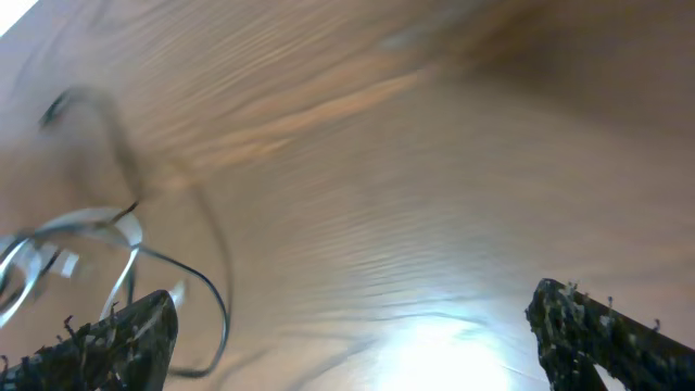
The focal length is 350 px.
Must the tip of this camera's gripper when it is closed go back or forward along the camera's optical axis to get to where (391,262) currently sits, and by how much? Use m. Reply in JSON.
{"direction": "forward", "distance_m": 0.184}

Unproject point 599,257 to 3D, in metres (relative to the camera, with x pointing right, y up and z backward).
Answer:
(0.161, -0.040, -0.220)

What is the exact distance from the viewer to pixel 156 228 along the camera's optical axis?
395 millimetres

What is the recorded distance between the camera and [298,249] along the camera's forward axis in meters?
0.316

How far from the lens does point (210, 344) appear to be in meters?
0.360

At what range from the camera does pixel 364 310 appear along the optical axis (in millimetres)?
288

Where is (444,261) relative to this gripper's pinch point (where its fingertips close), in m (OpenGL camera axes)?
(0.075, -0.015, -0.167)

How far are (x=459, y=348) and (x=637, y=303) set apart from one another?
11.4 centimetres

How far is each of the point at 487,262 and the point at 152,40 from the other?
0.421 metres

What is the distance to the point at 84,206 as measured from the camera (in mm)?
455

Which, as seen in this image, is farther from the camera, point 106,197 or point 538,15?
point 106,197

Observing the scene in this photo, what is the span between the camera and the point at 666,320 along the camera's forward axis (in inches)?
8.12

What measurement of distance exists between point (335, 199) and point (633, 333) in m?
0.245

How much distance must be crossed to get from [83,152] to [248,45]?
0.289 metres

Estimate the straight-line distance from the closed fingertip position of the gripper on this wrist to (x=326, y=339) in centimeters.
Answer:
22.8

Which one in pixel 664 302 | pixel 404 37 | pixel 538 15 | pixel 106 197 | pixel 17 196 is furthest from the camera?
pixel 17 196

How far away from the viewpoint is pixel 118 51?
427mm

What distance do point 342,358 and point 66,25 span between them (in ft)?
1.826

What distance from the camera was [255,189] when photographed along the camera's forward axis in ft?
1.104

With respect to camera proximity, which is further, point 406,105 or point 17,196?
point 17,196

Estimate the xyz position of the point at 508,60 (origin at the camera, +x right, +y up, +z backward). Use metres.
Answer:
(0.115, 0.093, -0.244)

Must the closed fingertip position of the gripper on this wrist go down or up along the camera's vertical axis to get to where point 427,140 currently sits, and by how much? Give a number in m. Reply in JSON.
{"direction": "up", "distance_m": 0.075}

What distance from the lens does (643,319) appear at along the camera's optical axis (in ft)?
0.691

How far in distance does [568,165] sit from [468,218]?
0.072 metres

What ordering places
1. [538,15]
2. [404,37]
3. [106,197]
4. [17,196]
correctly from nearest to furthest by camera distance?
[538,15], [404,37], [106,197], [17,196]

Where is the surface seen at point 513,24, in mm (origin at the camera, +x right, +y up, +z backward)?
(117, 118, -243)

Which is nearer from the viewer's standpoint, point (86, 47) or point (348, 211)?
point (348, 211)
